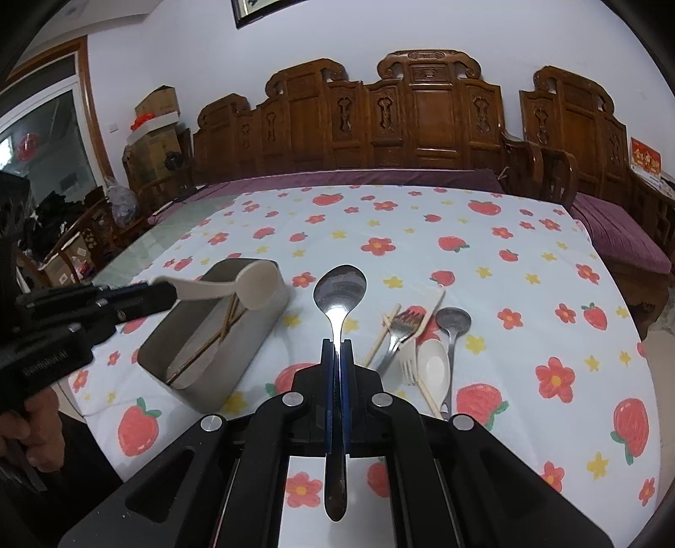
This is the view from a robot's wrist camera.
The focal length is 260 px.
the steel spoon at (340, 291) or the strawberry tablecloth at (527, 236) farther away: strawberry tablecloth
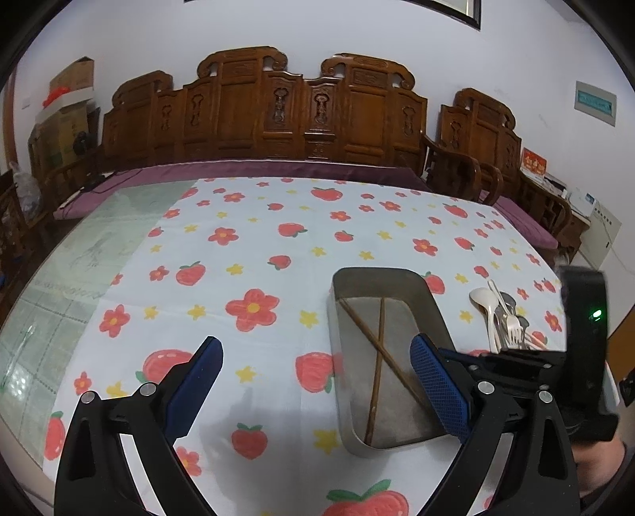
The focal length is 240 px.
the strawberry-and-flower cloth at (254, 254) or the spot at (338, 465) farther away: strawberry-and-flower cloth at (254, 254)
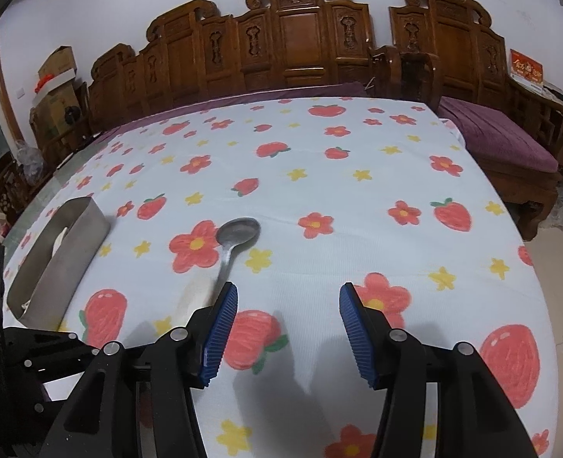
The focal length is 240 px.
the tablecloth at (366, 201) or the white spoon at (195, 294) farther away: tablecloth
